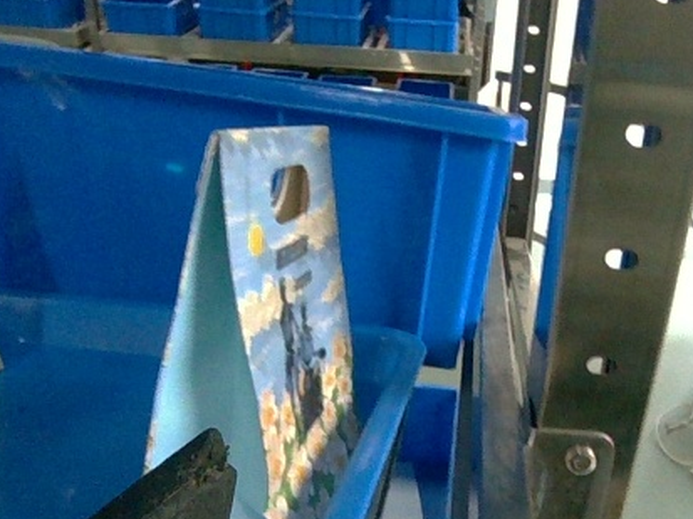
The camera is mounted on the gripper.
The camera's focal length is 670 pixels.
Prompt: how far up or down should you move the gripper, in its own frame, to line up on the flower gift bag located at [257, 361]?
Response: down 5.2 centimeters

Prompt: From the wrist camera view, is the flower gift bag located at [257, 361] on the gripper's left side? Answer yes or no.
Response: yes

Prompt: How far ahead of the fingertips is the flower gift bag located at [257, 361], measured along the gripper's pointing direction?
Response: about 9.5 centimeters

